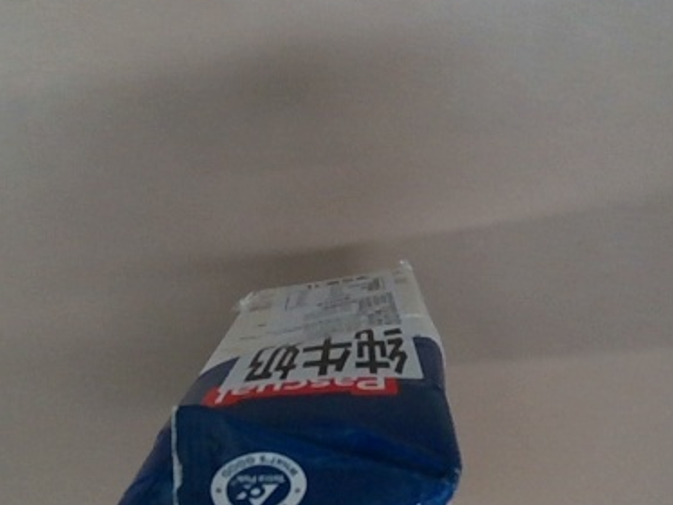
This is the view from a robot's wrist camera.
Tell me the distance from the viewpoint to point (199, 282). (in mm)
Approx. 388mm.
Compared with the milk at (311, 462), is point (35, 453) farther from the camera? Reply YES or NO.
YES.
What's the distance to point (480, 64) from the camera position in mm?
Approx. 335mm.
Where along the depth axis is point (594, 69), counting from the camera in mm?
Approx. 329mm.
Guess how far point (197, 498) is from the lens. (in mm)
Approx. 130mm.
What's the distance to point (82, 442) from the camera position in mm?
Approx. 433mm.
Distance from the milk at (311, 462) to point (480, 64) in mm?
Approx. 249mm.
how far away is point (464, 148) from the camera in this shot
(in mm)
Approx. 348mm.
